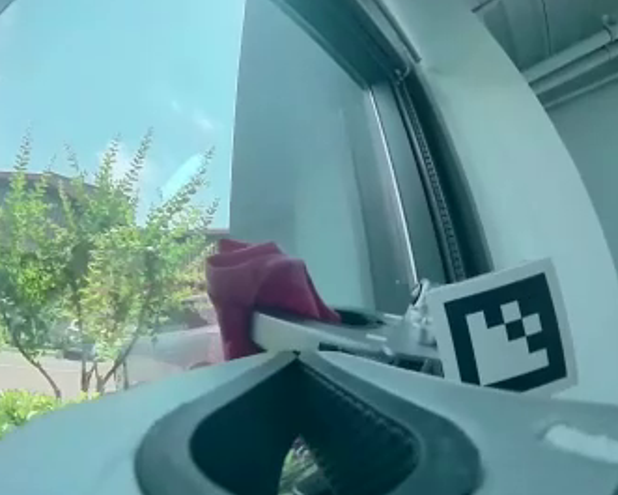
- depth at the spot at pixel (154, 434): 5.6 cm
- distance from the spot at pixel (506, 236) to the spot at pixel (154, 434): 61.6 cm
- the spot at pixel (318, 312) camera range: 20.7 cm
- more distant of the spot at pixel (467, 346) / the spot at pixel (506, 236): the spot at pixel (506, 236)
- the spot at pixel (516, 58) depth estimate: 157.2 cm
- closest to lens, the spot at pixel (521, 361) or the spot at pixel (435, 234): the spot at pixel (521, 361)
